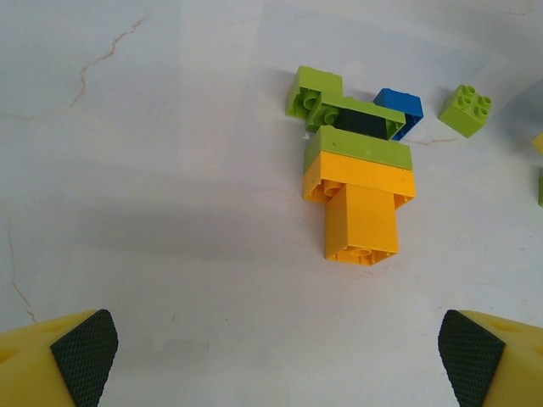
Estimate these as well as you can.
How much do the fingers need to go left or right to get in line with the orange stem near (x=361, y=213)? -> right: 2 inches
What depth does the camera see the orange stem near (x=361, y=213) at? -> about 7 inches
